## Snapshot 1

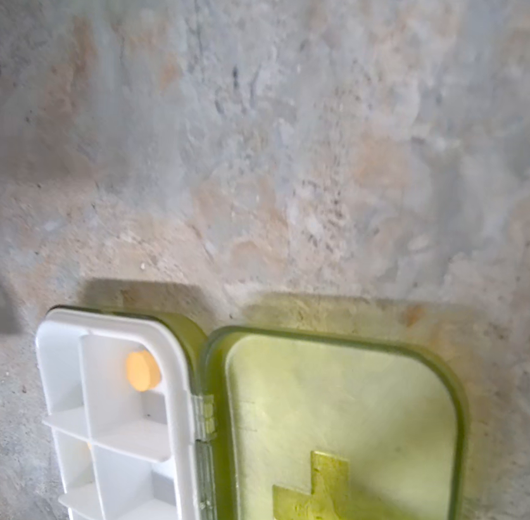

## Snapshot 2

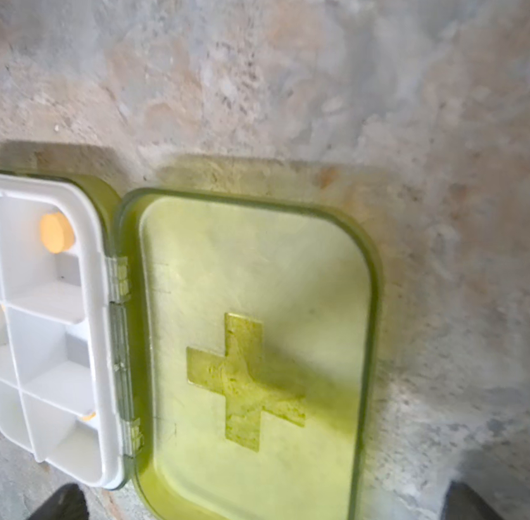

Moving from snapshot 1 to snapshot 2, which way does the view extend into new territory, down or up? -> down
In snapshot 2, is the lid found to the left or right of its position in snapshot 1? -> left
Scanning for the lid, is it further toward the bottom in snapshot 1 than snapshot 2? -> yes
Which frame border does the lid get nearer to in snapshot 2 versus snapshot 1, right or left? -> left
